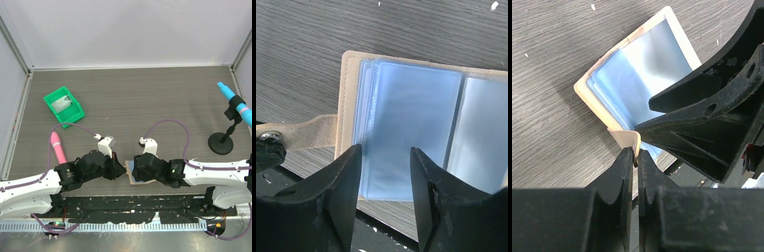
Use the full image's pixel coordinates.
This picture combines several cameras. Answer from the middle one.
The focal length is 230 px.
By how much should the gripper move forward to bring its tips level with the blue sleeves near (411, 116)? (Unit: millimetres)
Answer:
Along the tool axis, the blue sleeves near (411, 116) sits beyond the tool tip by 20 mm.
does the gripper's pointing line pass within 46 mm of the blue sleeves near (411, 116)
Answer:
yep
